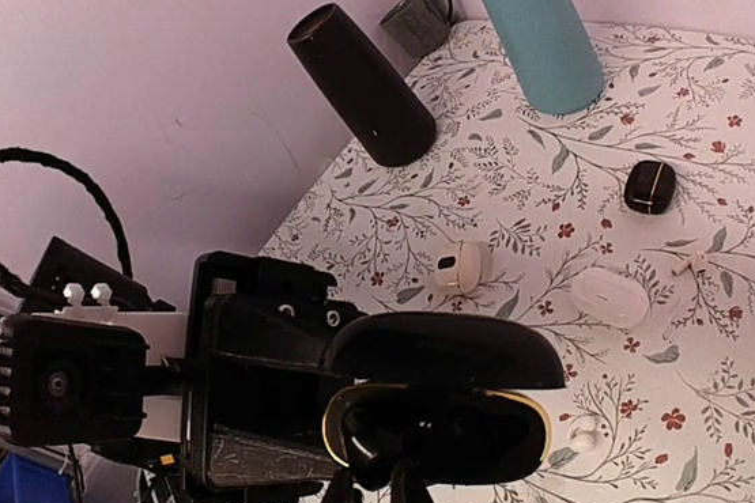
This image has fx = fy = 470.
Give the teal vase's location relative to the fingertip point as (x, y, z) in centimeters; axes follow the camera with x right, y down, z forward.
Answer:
(14.8, -27.9, 28.3)
